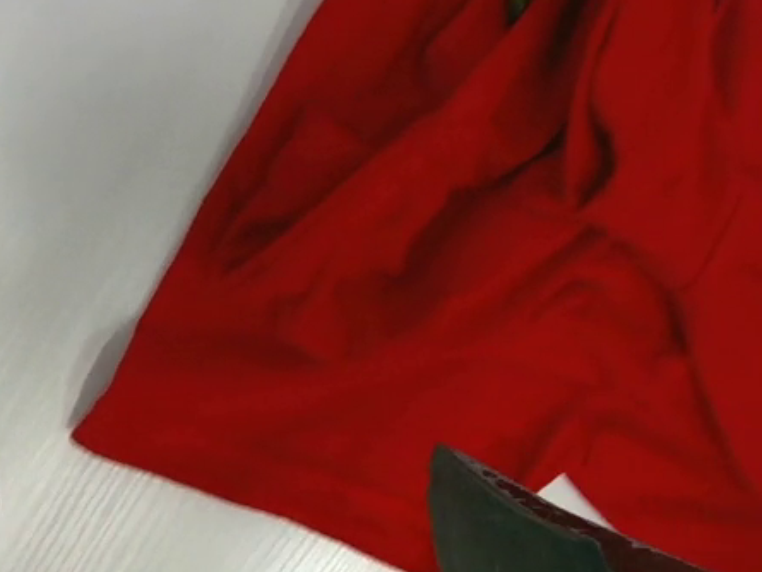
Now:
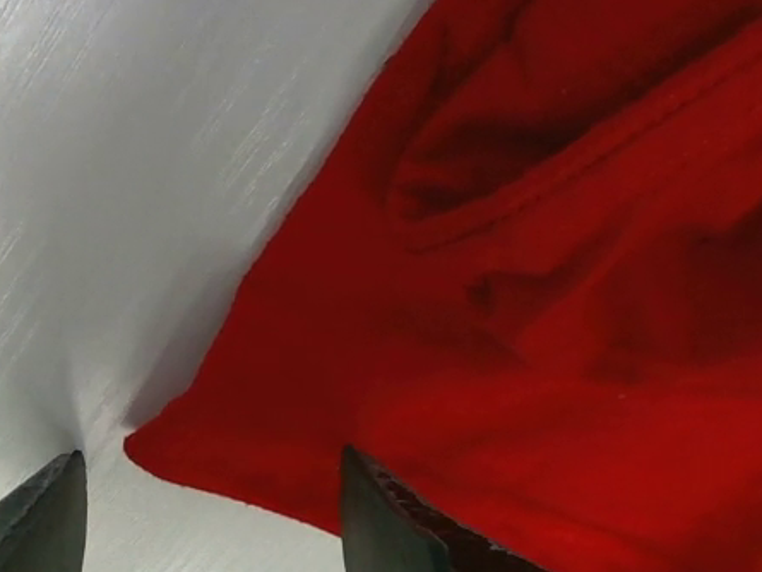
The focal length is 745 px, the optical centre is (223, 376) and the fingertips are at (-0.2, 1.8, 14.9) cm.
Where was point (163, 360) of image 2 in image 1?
[90, 381]
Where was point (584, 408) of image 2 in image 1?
[359, 400]
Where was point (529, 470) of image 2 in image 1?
[337, 448]
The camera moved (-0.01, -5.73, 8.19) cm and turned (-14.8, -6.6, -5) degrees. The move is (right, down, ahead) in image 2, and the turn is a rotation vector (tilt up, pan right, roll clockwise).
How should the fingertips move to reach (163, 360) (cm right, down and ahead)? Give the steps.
Match in image 1: (90, 381)
Lens distortion: small
Without the rotation = (90, 381) rotated by (14.8, 6.6, 5) degrees = (183, 178)
Shift in y = 178 - 360 = -182 px
Pixels from centre = 178 - 376 = -198 px
Depth = (focal length * move down - pixels from centre * move ahead) / shift = (745 * (-5.73) - (-198) * 8.19) / (-182) = (-4268.85 - (-1621.62)) / (-182) = -2647.23 / (-182) = 14.5 cm
Right of the camera = (x - centre x) * depth / focal length = (163 - 223) * 14.5 / 745 = -1.2 cm
Down from the camera = (y - centre y) * depth / focal length = (360 - 376) * 14.5 / 745 = -0.3 cm
Offset = (right, down, depth) - fingertips = (-1.2, -0.3, 14.5) - (-0.2, 1.8, 14.9) = (-1.0, -2.1, -0.4) cm
If I closed now, would that point be between the fingertips? maybe
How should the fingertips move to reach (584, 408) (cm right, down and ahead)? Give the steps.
Match in image 1: (359, 400)
Lens distortion: small
Without the rotation = (359, 400) rotated by (14.8, 6.6, 5) degrees = (461, 219)
Shift in y = 219 - 408 = -189 px
Pixels from centre = 219 - 376 = -157 px
Depth = (focal length * move down - pixels from centre * move ahead) / shift = (745 * (-5.73) - (-157) * 8.19) / (-189) = (-4268.85 - (-1285.83)) / (-189) = -2983.02 / (-189) = 15.8 cm
Right of the camera = (x - centre x) * depth / focal length = (584 - 223) * 15.8 / 745 = 7.7 cm
Down from the camera = (y - centre y) * depth / focal length = (408 - 376) * 15.8 / 745 = 0.7 cm
Offset = (right, down, depth) - fingertips = (7.7, 0.7, 15.8) - (-0.2, 1.8, 14.9) = (7.9, -1.1, 0.9) cm
If I closed now, would that point be between the fingertips? no
